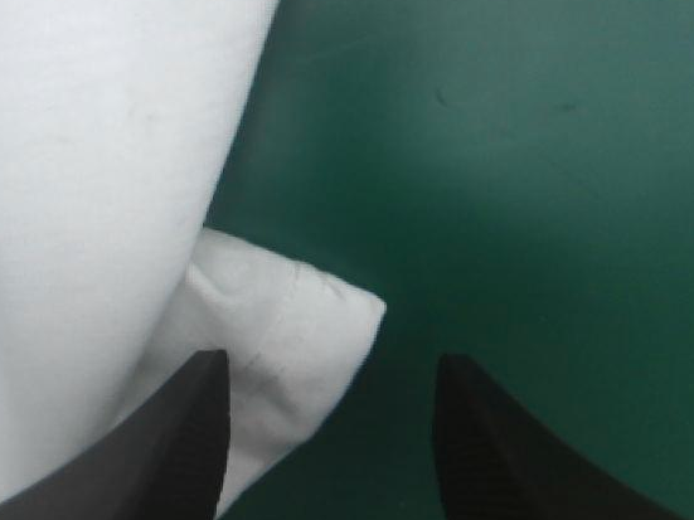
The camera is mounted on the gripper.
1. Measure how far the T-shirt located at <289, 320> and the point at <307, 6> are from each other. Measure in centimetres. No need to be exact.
6
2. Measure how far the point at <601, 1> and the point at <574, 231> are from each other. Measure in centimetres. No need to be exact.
5
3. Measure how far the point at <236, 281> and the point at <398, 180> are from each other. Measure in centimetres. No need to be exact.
4
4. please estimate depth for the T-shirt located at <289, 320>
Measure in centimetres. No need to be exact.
13
